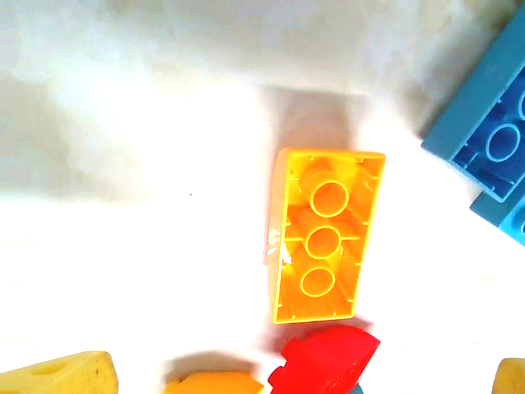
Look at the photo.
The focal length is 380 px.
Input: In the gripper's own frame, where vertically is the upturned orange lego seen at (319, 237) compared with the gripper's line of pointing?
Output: Up: 13 mm
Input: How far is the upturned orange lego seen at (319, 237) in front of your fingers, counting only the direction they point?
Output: About 49 mm
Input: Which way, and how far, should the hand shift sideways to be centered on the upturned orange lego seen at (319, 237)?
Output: Right: 5 mm
